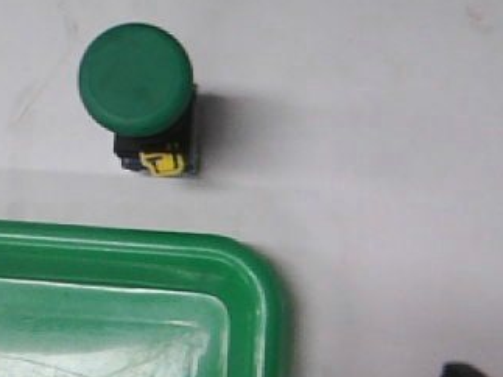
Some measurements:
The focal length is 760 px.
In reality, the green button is 4 cm wide.
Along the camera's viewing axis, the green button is 25 cm out.
